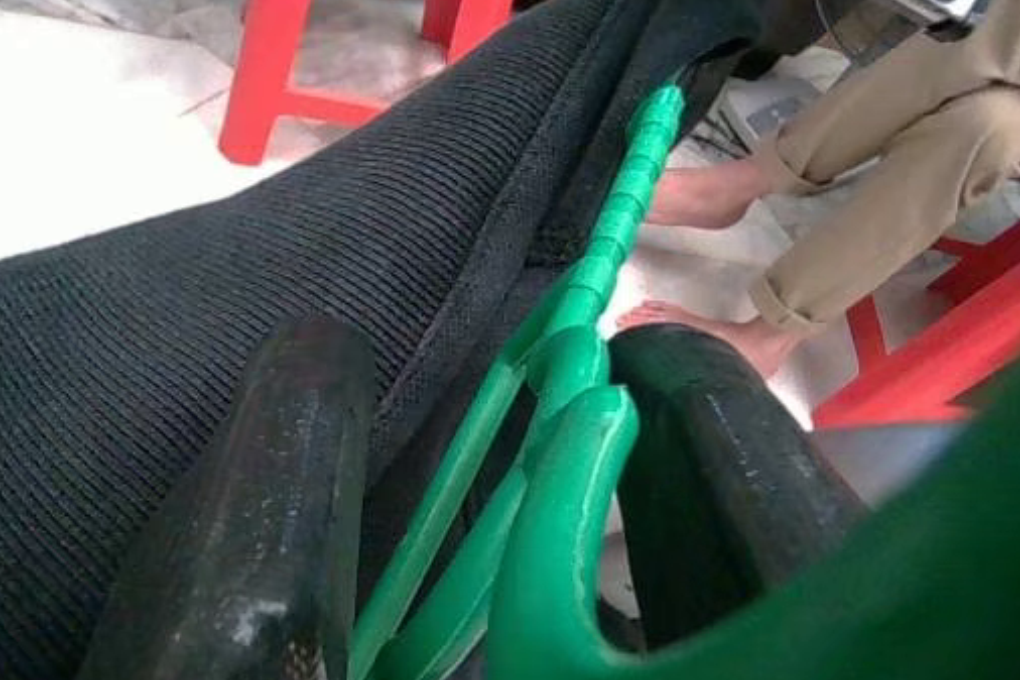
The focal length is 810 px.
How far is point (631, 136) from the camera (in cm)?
13.1
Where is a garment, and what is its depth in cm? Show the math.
Location: (962, 116)
Edge pixels: (869, 69), (965, 209)
Apparent size = √((965 − 869)² + (209 − 69)²) = 170 px
Physical size ≈ 17.6 cm
Depth = focal length × physical size ÷ apparent size = 810 × 17.6 ÷ 170 = 83.9 cm
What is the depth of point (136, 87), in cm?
102.8
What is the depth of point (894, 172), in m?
0.852
